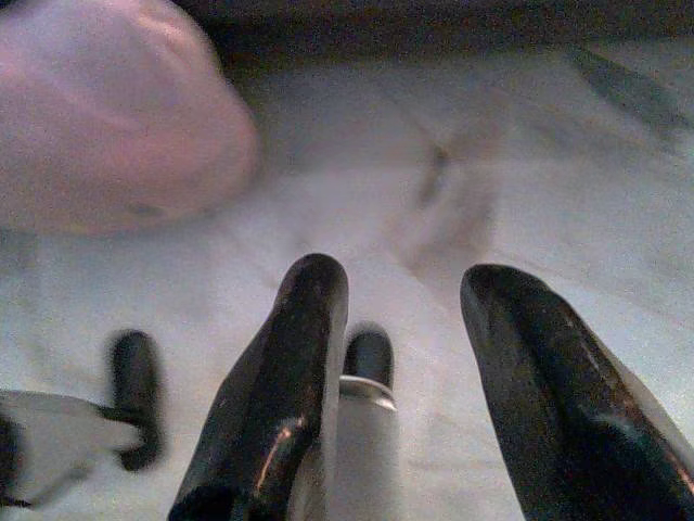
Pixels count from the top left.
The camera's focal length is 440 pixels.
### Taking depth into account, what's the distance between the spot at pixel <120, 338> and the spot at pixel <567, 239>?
The distance separating the spot at pixel <120, 338> and the spot at pixel <567, 239> is roughly 66.7 centimeters.

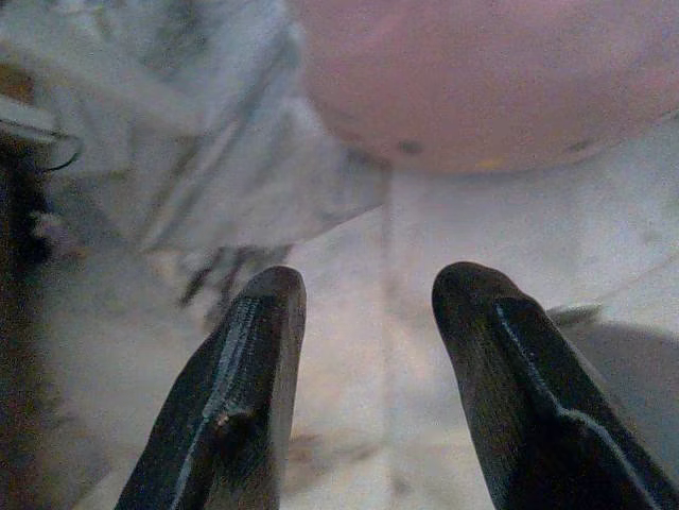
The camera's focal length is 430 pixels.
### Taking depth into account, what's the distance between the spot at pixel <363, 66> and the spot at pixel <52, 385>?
The distance separating the spot at pixel <363, 66> and the spot at pixel <52, 385> is roughly 87.1 centimeters.

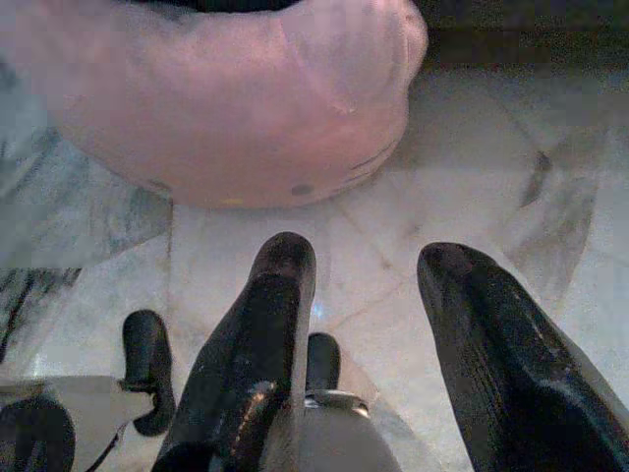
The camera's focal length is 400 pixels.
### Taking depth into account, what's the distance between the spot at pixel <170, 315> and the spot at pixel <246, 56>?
The distance separating the spot at pixel <170, 315> and the spot at pixel <246, 56> is roughly 45.2 centimeters.

